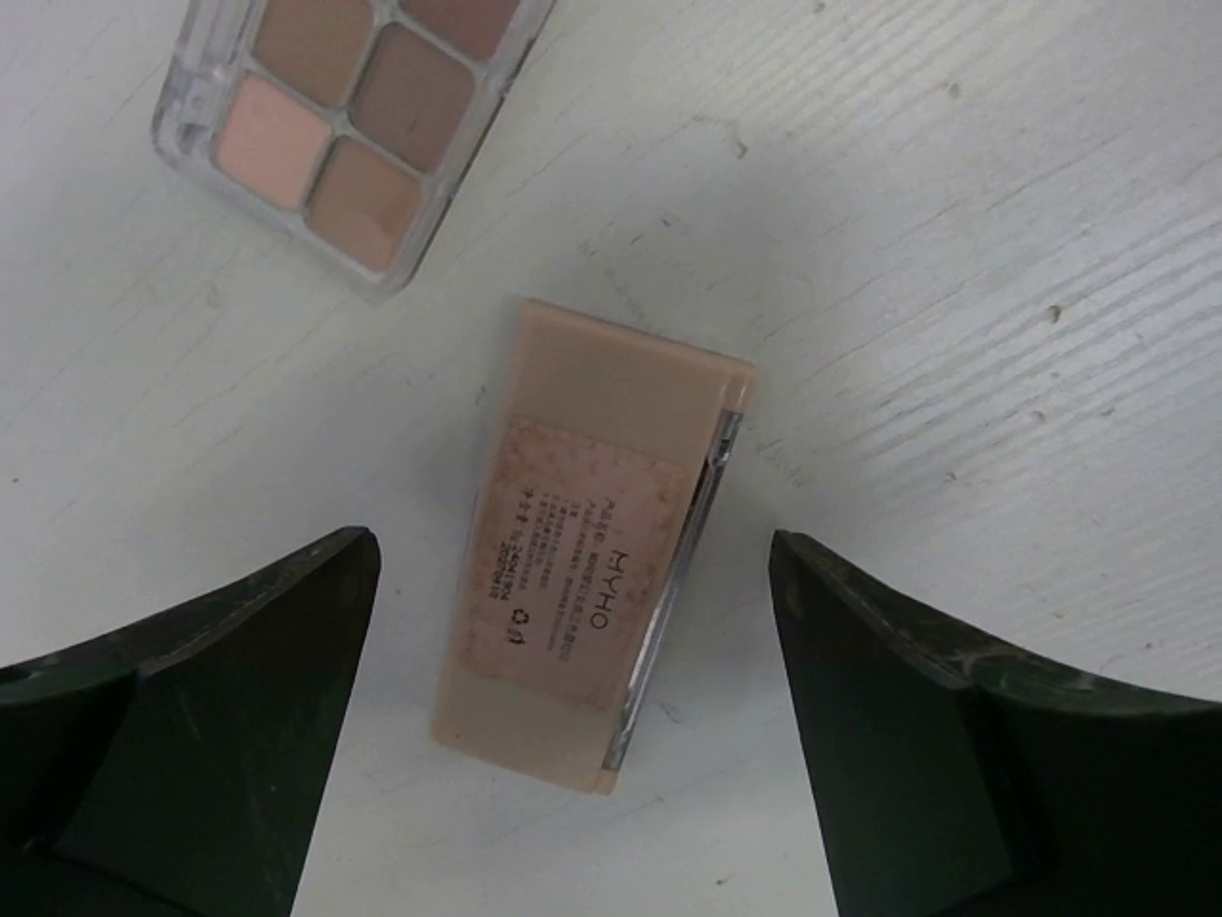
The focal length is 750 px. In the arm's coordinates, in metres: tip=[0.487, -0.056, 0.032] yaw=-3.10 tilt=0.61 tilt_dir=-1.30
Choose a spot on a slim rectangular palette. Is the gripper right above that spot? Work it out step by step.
Slim rectangular palette: pixel (340, 115)
Going straight down, the gripper lands at: (571, 546)
Offset right in the picture: about -0.043 m
Offset up in the picture: about 0.082 m
Picture right, in the arm's axes = (cos(yaw), sin(yaw)) = (cos(-3.10), sin(-3.10)) = (-0.999, -0.042)
Picture up, in the arm's axes = (-sin(yaw), cos(yaw)) = (0.042, -0.999)
Move = offset right * picture right + offset up * picture up = -0.043 * (-0.999, -0.042) + 0.082 * (0.042, -0.999) = (0.046, -0.080) m
Goal = tip + move = (0.487, -0.056) + (0.046, -0.080) = (0.533, -0.136) m
Distance to move = sqrt(0.046^2 + (-0.080)^2) = 0.092 m
Lined up (within 0.02 m)? 0.092 >= 0.02, so no
